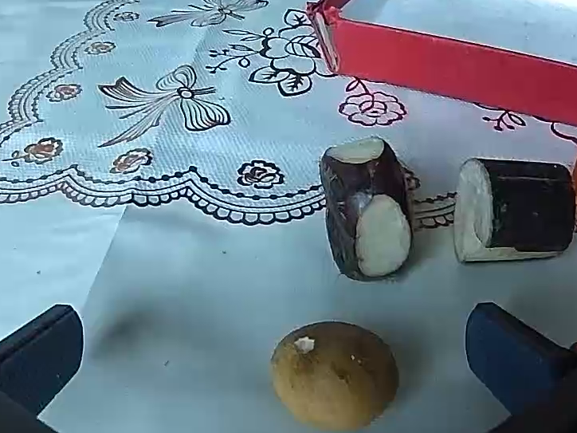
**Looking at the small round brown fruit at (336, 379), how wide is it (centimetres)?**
3.2 cm

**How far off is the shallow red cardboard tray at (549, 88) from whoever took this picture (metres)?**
0.253 m

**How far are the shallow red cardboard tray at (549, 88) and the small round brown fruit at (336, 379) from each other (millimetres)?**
183 mm

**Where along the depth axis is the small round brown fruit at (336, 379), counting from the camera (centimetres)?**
13.6 cm

